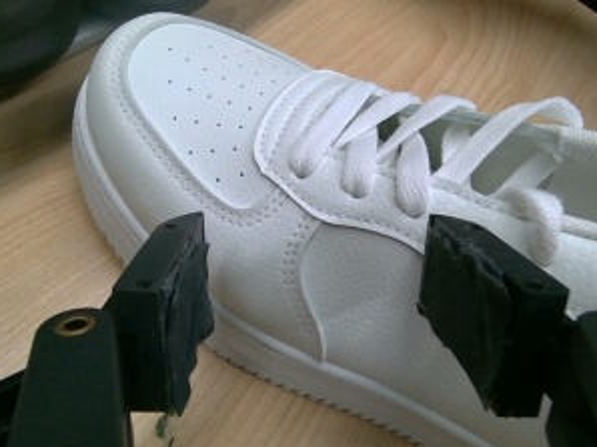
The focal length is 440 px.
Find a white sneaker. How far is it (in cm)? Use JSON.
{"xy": [227, 133], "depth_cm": 13.4}
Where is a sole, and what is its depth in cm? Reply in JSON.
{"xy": [321, 381], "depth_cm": 14.5}
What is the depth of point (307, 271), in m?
0.13
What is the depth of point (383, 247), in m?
0.12
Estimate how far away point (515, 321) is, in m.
0.07
